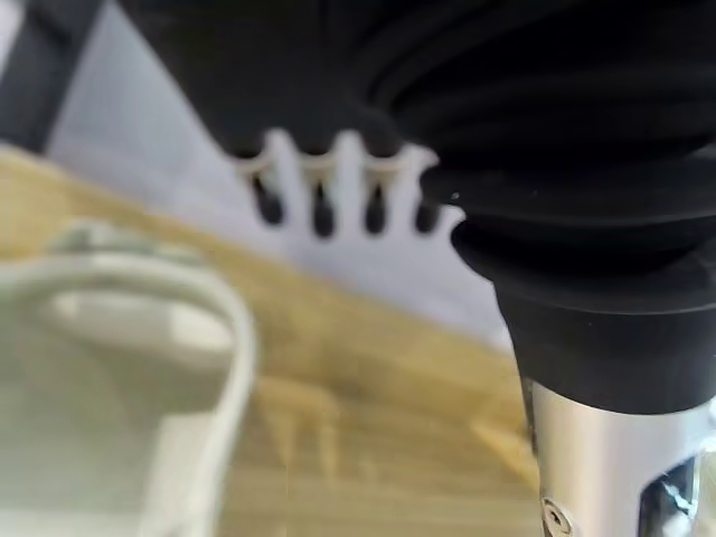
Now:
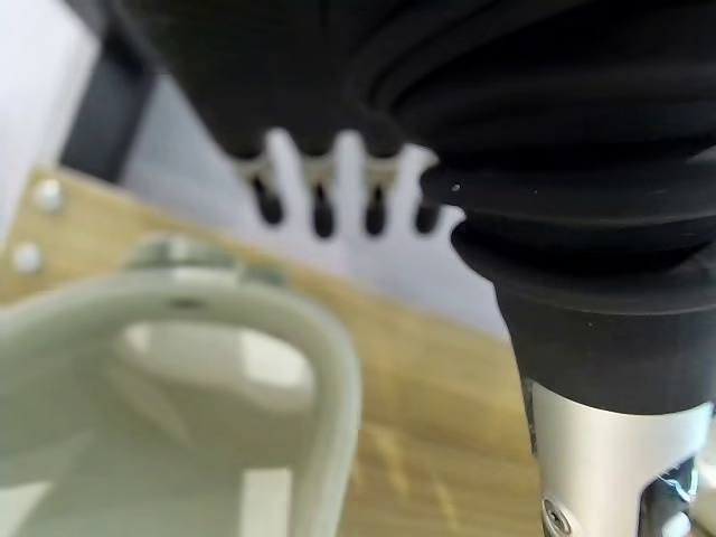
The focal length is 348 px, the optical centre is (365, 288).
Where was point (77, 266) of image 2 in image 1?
[0, 237]
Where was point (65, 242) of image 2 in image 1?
out of view
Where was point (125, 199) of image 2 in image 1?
[50, 172]
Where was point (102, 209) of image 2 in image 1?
[26, 181]
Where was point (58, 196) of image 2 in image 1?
out of view
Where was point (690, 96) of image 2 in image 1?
on the gripper
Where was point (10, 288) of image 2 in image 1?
out of view
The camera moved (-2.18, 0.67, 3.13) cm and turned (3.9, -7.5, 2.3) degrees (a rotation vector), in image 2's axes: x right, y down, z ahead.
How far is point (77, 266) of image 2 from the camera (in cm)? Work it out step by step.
Same point in image 1: (0, 237)
Lens distortion: small
With the camera's turn undone = (0, 237) rotated by (-3.9, 7.5, -2.3) degrees = (85, 277)
Parallax in y = 277 − 266 = 11 px
Pixels from centre = 277 − 288 = -11 px
Depth = (focal length × move down − pixels from centre × move ahead) ÷ parallax = (348 × 0.67 − (-11) × 3.13) ÷ 11 = (233.16 − (-34.43)) ÷ 11 = 267.59 ÷ 11 = 24.3 cm
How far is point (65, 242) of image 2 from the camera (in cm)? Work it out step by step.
Same point in image 1: out of view, so can't triangulate
Estimated depth ≈ 23.9 cm
